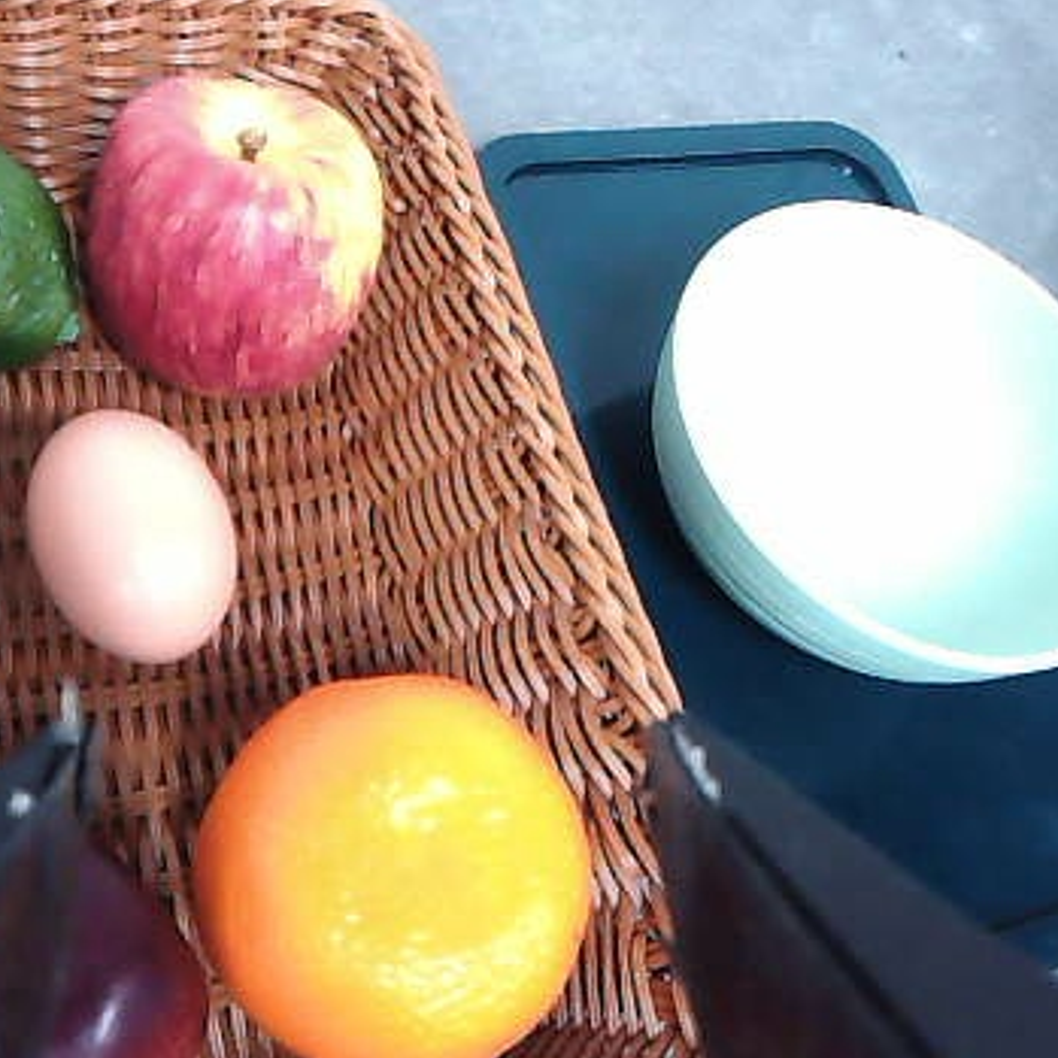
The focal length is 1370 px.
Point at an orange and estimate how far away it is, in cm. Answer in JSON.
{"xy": [389, 877], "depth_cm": 25.1}
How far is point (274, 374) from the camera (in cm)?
33.1
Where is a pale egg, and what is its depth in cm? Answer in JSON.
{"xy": [134, 544], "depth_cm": 29.2}
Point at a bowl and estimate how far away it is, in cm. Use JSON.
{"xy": [907, 459], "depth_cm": 41.8}
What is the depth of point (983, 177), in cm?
50.9
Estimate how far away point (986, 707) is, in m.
0.392
